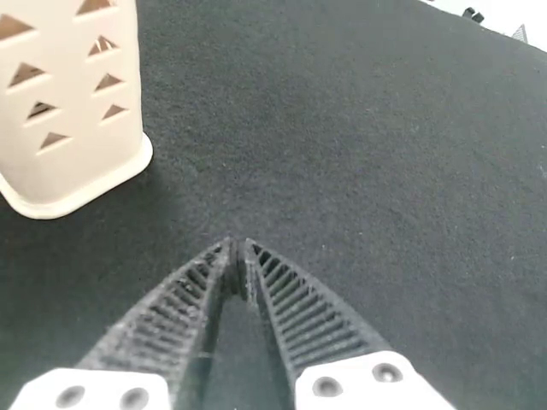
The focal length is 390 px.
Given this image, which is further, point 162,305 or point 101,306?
point 101,306

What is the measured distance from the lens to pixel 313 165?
23.7 cm

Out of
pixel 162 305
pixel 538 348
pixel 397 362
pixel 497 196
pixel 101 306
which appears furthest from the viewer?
pixel 497 196

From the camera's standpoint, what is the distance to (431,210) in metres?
0.237

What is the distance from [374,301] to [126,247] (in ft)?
0.409

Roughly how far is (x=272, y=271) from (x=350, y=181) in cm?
13.0

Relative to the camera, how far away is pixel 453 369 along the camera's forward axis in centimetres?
18.6

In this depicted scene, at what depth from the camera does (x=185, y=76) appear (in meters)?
0.255

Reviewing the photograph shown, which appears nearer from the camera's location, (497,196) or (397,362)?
(397,362)

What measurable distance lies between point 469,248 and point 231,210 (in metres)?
0.140

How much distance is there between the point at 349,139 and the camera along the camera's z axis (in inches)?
10.06

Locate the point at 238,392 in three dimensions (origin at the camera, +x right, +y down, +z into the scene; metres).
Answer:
(-0.013, 0.080, 0.161)

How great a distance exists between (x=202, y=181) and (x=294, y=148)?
0.063m

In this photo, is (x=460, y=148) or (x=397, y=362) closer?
(x=397, y=362)

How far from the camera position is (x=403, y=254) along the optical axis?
215 millimetres

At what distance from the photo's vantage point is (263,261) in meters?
0.129

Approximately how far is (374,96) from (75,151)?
205 mm

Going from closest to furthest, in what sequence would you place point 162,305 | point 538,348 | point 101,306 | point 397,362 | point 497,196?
point 397,362 → point 162,305 → point 101,306 → point 538,348 → point 497,196

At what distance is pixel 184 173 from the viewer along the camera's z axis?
0.214m

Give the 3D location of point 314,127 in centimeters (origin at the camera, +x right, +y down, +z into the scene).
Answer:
(3.0, -4.7, 25.5)

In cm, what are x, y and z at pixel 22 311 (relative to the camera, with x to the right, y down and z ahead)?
(-10.2, 4.6, 16.1)

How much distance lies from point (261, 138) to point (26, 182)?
0.127 m

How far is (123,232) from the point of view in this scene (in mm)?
188
